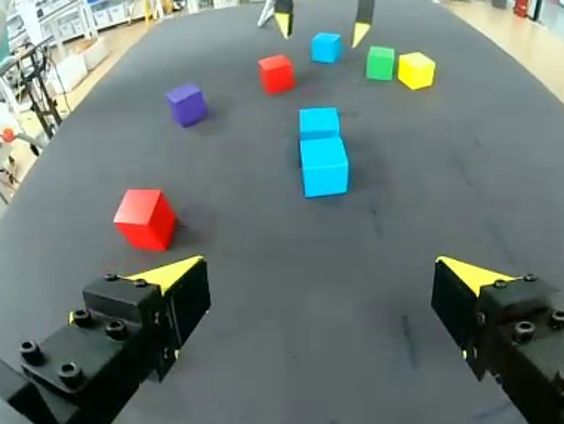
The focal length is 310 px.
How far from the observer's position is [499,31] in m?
2.195

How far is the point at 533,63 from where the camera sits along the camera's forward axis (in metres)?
1.755

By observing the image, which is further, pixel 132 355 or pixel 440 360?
pixel 440 360

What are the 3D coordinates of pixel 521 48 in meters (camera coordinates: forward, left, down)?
(1.933, -2.169, -1.417)

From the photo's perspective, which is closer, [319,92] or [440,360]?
[440,360]

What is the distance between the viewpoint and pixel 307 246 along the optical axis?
200mm

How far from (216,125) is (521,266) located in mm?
288

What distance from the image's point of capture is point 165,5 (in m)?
3.124

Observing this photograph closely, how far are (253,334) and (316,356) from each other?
1.42 inches

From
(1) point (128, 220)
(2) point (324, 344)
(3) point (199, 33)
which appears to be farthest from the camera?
(3) point (199, 33)

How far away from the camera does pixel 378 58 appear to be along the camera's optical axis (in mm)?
306

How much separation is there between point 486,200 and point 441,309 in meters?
0.148

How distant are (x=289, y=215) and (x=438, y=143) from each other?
5.79 inches

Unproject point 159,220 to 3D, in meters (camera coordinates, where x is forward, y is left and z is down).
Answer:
(0.201, 0.083, 0.008)

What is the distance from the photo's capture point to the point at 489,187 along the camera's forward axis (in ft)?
0.675

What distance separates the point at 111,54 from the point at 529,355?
371.4 cm

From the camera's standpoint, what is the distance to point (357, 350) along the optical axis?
0.503 ft

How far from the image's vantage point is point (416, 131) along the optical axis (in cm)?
25.8

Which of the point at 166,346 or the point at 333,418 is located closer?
the point at 166,346

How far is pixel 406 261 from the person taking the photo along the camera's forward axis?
0.182 m

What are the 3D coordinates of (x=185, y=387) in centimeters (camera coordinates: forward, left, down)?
(14.9, 5.6, 9.9)

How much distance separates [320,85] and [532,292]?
12.42 inches

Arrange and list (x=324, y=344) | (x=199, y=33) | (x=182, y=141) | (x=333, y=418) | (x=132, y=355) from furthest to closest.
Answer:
(x=199, y=33)
(x=182, y=141)
(x=324, y=344)
(x=333, y=418)
(x=132, y=355)
